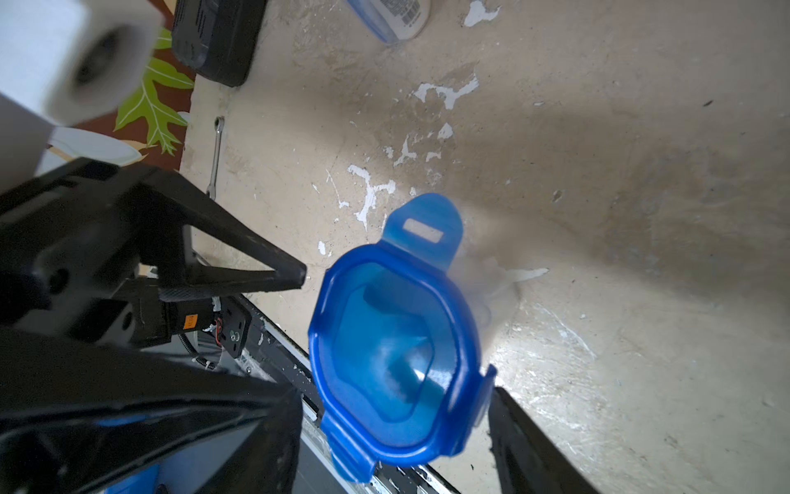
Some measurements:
Input: Need the left-right offset of the blue lid @ (404, 390) wrt the fingertips. Give it in cm. Digits only. Positive means right.
Output: +0.4
Input: How much further along its pointing direction must the tool tip go to reach the level of the blue lid @ (404, 390), in cm? Digits only.
Output: 1.4
